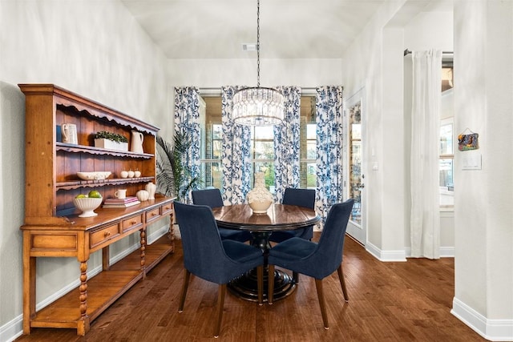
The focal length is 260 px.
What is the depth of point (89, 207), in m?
2.143
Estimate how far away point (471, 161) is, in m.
1.990
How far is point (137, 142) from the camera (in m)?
3.279
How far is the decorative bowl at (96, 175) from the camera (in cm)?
237.0
